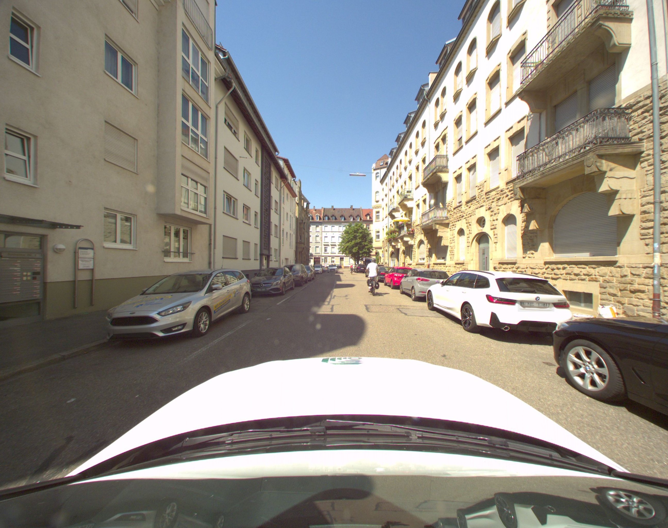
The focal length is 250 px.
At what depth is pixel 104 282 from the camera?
802cm

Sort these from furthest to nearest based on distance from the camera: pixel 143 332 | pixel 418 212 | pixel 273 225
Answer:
pixel 273 225, pixel 418 212, pixel 143 332

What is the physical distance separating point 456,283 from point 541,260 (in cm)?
519

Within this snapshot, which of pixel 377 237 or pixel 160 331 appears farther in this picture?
pixel 377 237

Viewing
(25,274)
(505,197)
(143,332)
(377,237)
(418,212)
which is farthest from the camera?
(377,237)

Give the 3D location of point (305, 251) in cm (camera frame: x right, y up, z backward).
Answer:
(-759, 241, -5651)

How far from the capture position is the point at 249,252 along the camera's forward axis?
20.6 meters

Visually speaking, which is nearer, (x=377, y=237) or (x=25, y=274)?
(x=25, y=274)

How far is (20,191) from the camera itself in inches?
233

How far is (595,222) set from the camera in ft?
25.3

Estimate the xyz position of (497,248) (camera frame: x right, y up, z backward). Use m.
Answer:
(7.69, 0.68, -12.12)

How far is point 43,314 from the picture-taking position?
6.45 meters

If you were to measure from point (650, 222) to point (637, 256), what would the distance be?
2.89ft

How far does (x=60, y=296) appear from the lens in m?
6.78

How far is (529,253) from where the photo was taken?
1003 cm

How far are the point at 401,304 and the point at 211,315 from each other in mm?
6578

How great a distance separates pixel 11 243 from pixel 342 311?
911 cm

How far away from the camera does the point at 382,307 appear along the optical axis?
8842mm

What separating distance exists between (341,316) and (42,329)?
706cm

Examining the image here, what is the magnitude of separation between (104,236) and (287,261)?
29114 millimetres

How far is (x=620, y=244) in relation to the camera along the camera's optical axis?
22.4ft

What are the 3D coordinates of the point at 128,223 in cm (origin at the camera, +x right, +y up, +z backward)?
(-770, 141, -918)

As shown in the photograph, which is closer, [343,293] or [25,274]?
[25,274]
